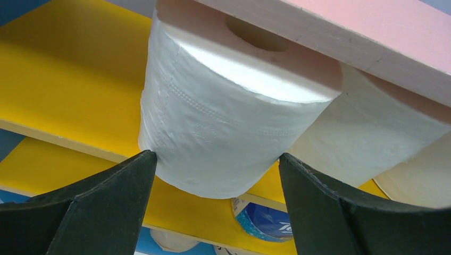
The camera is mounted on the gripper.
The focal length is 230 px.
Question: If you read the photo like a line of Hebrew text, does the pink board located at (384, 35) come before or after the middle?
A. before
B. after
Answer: A

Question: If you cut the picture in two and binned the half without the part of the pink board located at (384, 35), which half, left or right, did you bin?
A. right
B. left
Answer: B

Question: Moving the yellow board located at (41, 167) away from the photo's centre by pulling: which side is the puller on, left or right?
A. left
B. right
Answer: A

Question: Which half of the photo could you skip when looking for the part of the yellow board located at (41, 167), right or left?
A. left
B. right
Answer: B

